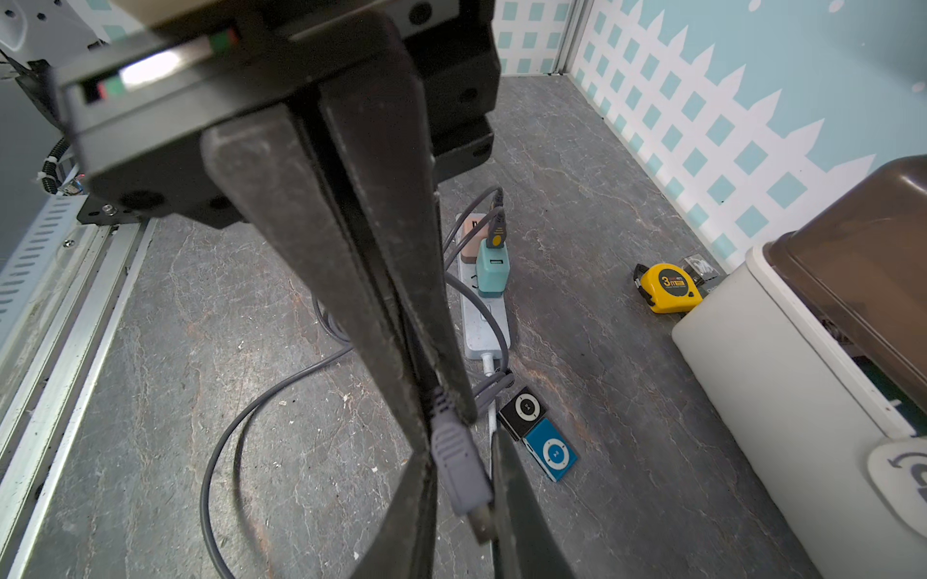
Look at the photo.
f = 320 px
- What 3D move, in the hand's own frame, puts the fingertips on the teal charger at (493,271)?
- The TCP reaches the teal charger at (493,271) after a tool-frame translation of 33mm right, 43mm down and 219mm forward.
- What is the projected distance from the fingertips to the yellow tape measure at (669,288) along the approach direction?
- Approx. 270mm.
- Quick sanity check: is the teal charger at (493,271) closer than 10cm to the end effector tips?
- no
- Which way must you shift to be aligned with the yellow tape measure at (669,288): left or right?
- Looks like right.
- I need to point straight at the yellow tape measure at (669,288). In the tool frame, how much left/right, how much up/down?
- It's 243mm right and 86mm down in the gripper's frame.
